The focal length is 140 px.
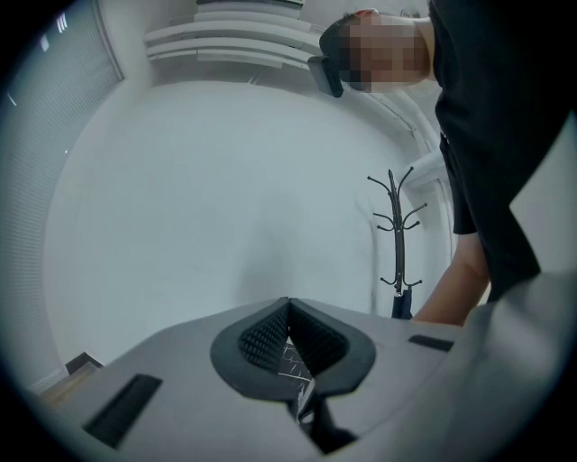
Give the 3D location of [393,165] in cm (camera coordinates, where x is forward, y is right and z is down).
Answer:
(115.9, 112.3, -71.2)

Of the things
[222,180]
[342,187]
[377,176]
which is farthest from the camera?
[377,176]

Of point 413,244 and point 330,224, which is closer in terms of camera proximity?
point 330,224

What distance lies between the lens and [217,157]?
27.40 inches

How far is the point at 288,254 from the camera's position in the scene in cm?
73.5

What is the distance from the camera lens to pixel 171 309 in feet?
1.679

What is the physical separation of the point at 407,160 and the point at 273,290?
6.884ft

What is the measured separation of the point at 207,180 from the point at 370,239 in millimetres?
1136

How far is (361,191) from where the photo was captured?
0.952m

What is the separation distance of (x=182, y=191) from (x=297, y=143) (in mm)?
803

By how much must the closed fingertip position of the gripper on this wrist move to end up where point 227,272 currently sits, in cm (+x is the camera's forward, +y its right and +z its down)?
(52.5, -31.6, 15.0)

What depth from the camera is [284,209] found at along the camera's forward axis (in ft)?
2.504

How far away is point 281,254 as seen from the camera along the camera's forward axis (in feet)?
2.372

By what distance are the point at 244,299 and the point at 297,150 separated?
972 mm

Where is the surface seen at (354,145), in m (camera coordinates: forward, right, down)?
(1.025, 0.589, -0.771)

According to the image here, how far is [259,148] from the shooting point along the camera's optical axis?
0.774 m

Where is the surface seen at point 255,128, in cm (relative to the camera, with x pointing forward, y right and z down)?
(78.8, -22.8, -71.1)

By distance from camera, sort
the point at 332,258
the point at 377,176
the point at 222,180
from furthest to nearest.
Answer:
1. the point at 377,176
2. the point at 332,258
3. the point at 222,180

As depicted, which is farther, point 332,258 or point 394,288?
point 394,288

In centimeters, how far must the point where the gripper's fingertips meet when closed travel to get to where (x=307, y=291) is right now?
69.3

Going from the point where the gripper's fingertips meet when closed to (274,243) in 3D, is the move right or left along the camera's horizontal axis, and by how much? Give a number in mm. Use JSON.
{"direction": "left", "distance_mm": 85}

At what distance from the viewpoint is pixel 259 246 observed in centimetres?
69.7

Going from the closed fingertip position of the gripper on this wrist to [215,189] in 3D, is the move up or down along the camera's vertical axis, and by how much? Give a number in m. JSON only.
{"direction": "up", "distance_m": 0.288}

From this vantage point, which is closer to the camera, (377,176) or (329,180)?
(329,180)

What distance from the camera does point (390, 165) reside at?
1143 mm

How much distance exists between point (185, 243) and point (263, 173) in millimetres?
578

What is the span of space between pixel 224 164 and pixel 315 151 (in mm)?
628
